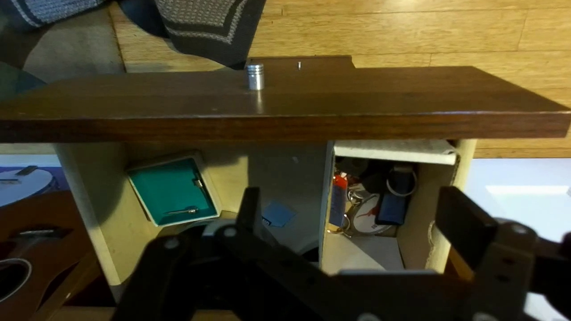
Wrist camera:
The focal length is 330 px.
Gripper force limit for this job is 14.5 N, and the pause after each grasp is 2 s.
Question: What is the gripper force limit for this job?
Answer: 14.5 N

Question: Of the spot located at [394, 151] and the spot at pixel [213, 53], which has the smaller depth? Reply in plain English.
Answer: The spot located at [394, 151] is closer.

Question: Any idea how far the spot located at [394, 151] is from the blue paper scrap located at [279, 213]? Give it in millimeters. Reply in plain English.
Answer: It comes to 161mm.

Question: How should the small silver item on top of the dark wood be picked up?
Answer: Grip its sides gently, without tipping it

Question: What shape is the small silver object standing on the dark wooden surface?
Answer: A short cylinder

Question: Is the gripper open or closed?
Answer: The gripper is open, with its two dark fingers spread well apart.

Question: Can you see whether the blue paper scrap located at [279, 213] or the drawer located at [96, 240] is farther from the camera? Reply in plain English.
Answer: The more distant is the blue paper scrap.

